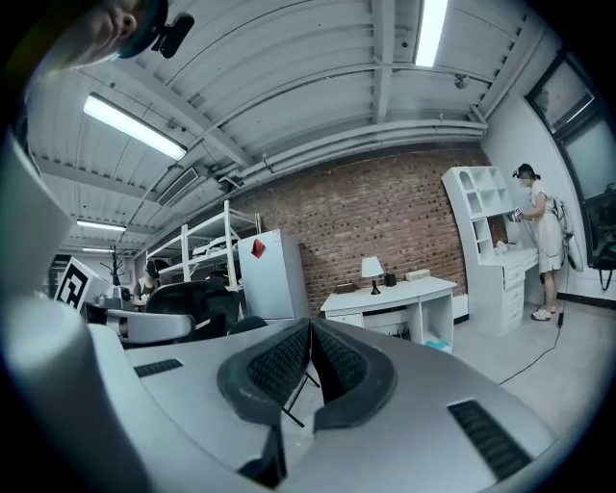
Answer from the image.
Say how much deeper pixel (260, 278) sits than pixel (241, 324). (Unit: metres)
approx. 0.39 meters
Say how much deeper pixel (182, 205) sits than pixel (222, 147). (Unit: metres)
approx. 0.68 meters
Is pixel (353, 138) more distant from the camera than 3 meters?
no
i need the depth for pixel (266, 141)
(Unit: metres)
approx. 1.76 meters
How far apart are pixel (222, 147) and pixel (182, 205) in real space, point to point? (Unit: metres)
approx. 1.53 meters
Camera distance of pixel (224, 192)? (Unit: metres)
approx. 2.16 meters
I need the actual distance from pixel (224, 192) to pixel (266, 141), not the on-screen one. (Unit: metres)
approx. 1.08 meters
